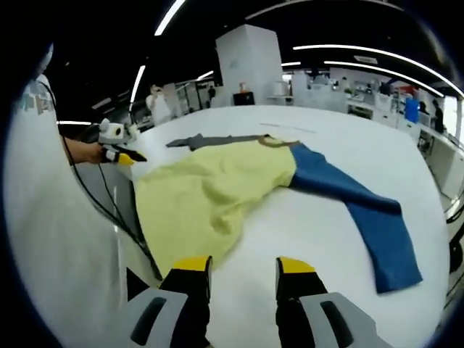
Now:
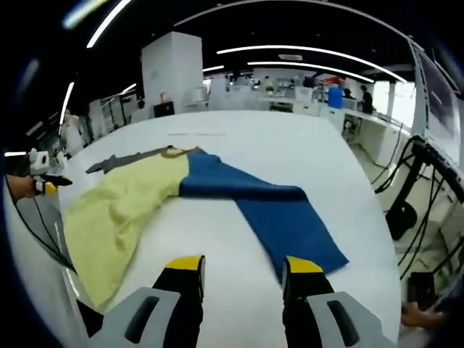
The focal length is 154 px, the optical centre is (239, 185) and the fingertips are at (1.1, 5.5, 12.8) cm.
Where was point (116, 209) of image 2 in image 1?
[215, 187]
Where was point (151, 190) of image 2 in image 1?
[259, 175]
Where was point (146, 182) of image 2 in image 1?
[249, 166]
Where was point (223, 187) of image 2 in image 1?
[336, 187]
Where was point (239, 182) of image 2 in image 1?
[348, 185]
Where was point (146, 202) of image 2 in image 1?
[257, 187]
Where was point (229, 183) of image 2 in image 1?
[340, 184]
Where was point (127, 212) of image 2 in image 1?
[235, 193]
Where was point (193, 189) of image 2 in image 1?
[305, 183]
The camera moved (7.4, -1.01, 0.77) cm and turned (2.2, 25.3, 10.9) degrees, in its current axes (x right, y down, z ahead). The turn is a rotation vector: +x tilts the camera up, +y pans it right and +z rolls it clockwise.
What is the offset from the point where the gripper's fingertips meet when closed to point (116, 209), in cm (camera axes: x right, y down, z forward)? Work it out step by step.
In image 1: (215, 187)
Lens distortion: too large to triangulate
Depth by eye ~ 20.6 cm
Right of the camera ~ -21.7 cm
Down from the camera ~ 4.1 cm
Offset = (right, down, depth) - fingertips = (-21.7, 4.1, 20.6) - (1.1, 5.5, 12.8) = (-22.8, -1.4, 7.8) cm
Between the fingers? no
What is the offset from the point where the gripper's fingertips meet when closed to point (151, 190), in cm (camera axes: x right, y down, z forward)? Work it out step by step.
In image 1: (259, 175)
Lens distortion: too large to triangulate
Depth by eye ~ 23.8 cm
Right of the camera ~ -15.4 cm
Down from the camera ~ 0.8 cm
Offset = (right, down, depth) - fingertips = (-15.4, 0.8, 23.8) - (1.1, 5.5, 12.8) = (-16.5, -4.7, 11.0) cm
Between the fingers? no
